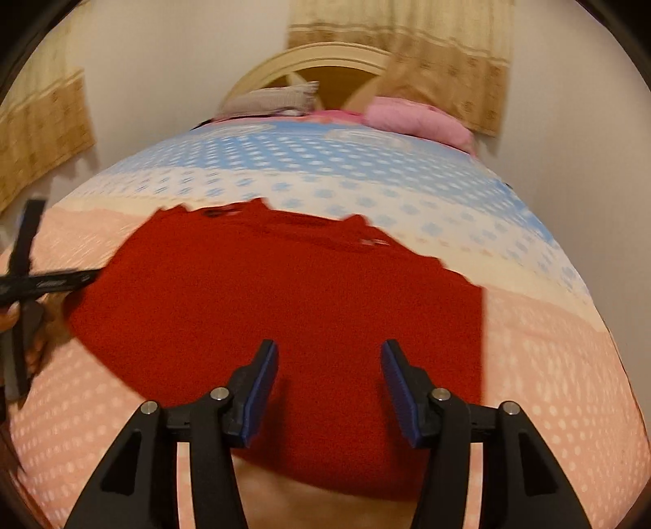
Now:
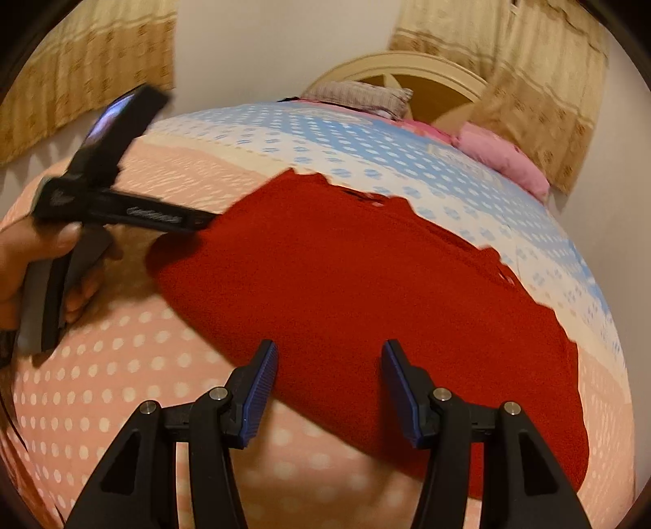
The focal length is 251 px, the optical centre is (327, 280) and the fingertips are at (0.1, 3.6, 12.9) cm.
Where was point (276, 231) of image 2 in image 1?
[144, 269]
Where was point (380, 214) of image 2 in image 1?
[230, 224]
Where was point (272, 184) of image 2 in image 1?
[143, 227]
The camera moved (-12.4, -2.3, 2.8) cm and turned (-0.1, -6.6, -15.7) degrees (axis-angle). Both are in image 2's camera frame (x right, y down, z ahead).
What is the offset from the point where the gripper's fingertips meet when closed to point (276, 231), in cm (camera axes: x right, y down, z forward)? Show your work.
In image 1: (144, 269)
Lens distortion: too large to triangulate
Depth ≈ 19.3 cm
Right of the camera ≈ -4.1 cm
Down from the camera ≈ -3.9 cm
Offset = (right, down, depth) − fingertips = (-4.1, -3.9, 19.3) − (0.1, 3.6, 12.9) = (-4.2, -7.5, 6.4) cm
Would the fingertips close on that exact spot? no
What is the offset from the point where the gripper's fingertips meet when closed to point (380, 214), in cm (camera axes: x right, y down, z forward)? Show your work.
In image 1: (230, 224)
Lens distortion: too large to triangulate
Depth ≈ 26.0 cm
Right of the camera ≈ 5.7 cm
Down from the camera ≈ -7.2 cm
Offset = (right, down, depth) − fingertips = (5.7, -7.2, 26.0) − (0.1, 3.6, 12.9) = (5.6, -10.8, 13.1) cm
Would the fingertips close on that exact spot? no
